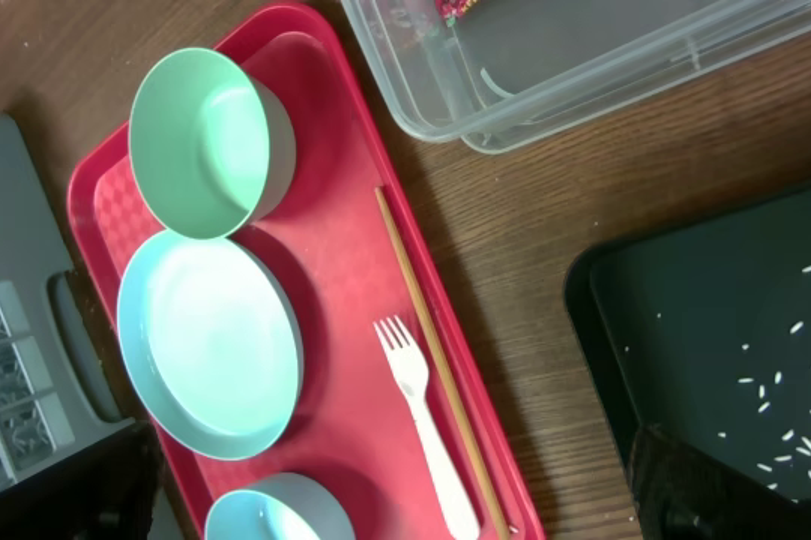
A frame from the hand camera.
The fingertips would draw level with the light blue bowl located at column 211, row 342 after a forward move of 255 mm.
Only counting the approach direction, the black tray located at column 697, row 290 is forward of the fingertip plane by 147 mm.
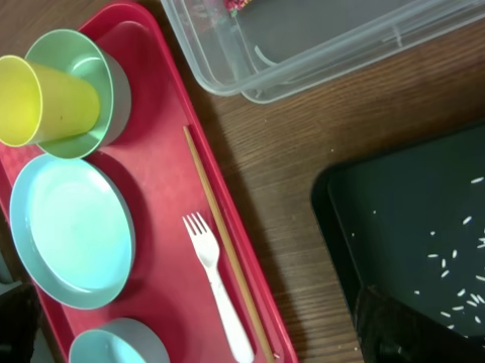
The fingertips would draw level with the light blue bowl located at column 100, row 347 after a forward move of 189 mm.
Only counting the approach direction, the yellow cup located at column 23, row 104 is forward of the fingertip plane by 239 mm.
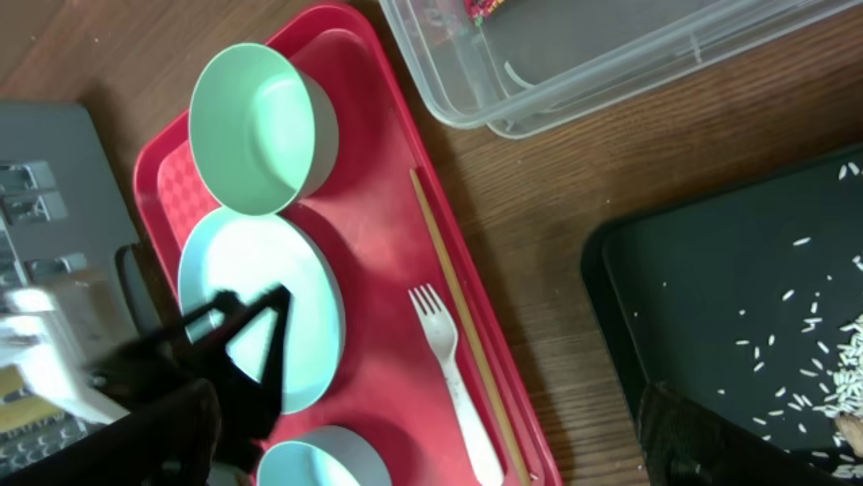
The fingertips would draw level with the light blue bowl located at column 247, row 254 after a forward move of 272 mm.
Only counting the approach direction, the white fork located at column 438, row 326 is forward of the fingertip plane by 188 mm.
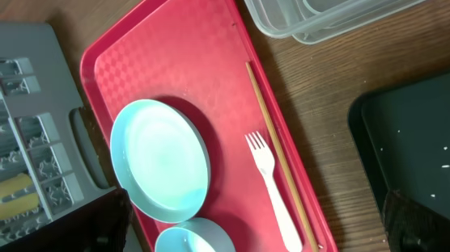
The fingertips would draw level with the red tray located at column 170, row 56 after a forward move of 279 mm.
Only counting the approach direction, the black tray located at column 413, row 119 is forward of the fingertip plane by 148 mm.
